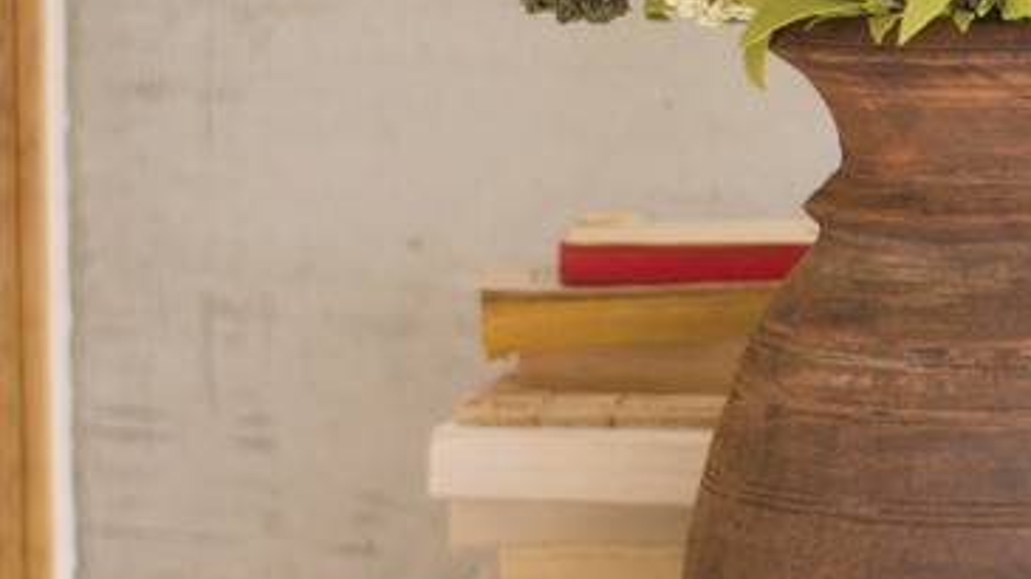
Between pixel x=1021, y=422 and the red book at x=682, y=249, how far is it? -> 0.24 metres.
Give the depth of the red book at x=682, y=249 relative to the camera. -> 1.74 metres.
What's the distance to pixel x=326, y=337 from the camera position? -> 1.95 metres.
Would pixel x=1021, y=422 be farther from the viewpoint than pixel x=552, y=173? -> No.
